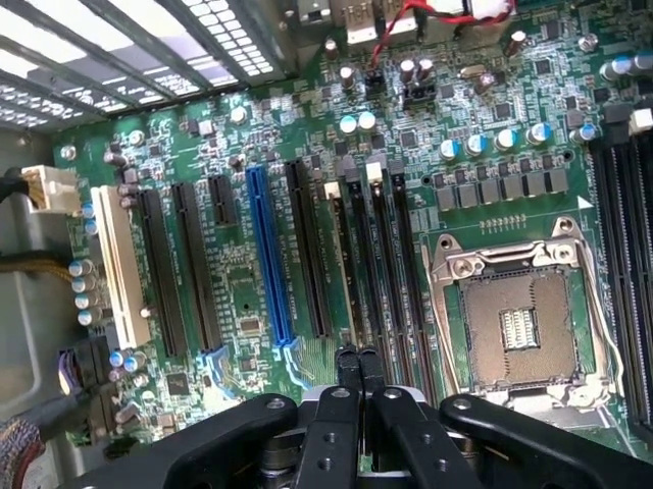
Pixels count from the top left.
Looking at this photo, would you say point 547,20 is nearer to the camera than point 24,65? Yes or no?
no
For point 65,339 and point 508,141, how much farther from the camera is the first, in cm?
3.4 cm
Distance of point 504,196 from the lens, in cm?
18.9 cm
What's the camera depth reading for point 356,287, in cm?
20.2 cm
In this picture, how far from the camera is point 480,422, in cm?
9.5 cm
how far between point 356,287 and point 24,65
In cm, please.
16.7 cm
